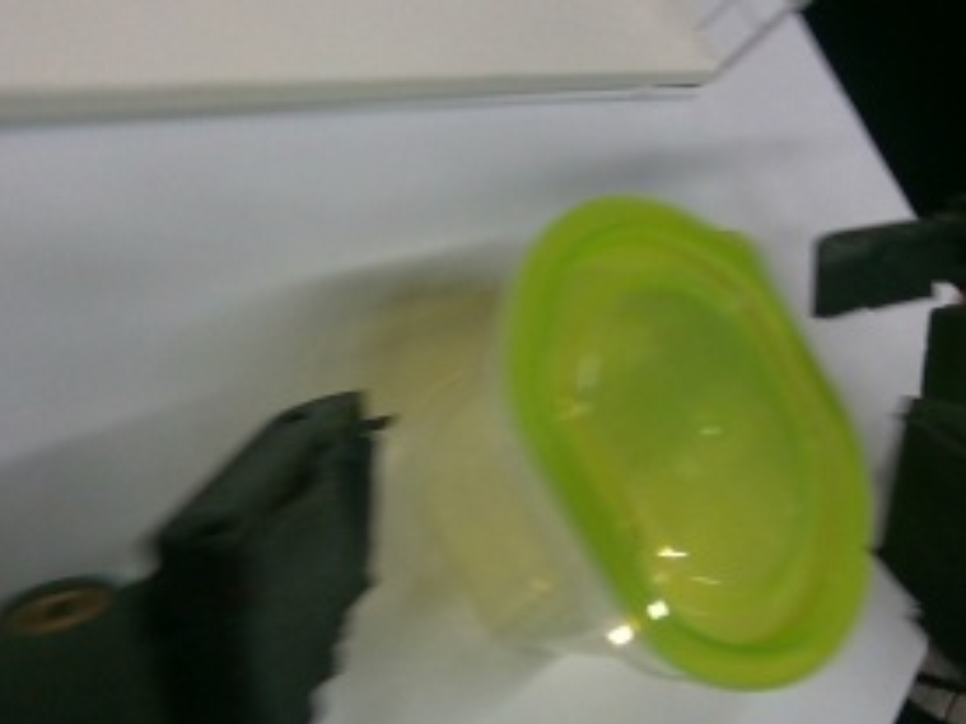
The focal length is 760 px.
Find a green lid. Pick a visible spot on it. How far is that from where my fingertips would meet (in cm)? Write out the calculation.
Where the fingertips would meet: pixel (624, 470), depth ≈ 11.4 cm
Green lid: pixel (687, 431), depth ≈ 15.5 cm
Forward = object depth - fingertip depth = 15.5 - 11.4 = 4.1 cm
Right of the fingertips ≈ 1.6 cm
Down from the fingertips ≈ -0.5 cm
Total distance = √(forward² + right² + down²) = √(4.1² + 1.6² + (-0.5)²) = 4.4 cm
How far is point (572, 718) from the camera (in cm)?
18.2
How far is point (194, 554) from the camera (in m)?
0.063
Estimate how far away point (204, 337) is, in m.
0.158
